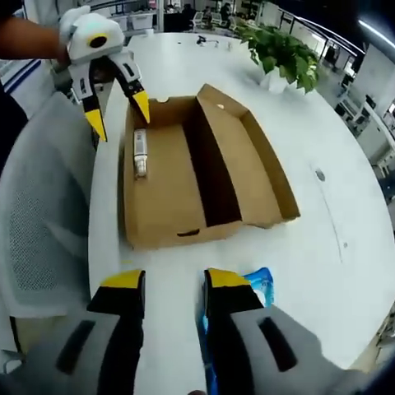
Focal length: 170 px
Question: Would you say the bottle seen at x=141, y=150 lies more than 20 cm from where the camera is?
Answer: Yes.

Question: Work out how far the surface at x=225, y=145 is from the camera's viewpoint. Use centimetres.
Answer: 30 cm.

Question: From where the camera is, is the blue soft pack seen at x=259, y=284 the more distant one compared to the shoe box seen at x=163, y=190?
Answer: No.

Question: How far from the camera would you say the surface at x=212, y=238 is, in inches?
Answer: 11 in.

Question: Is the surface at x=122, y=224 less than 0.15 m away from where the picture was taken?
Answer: No.

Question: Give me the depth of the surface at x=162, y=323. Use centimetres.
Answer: 22 cm.

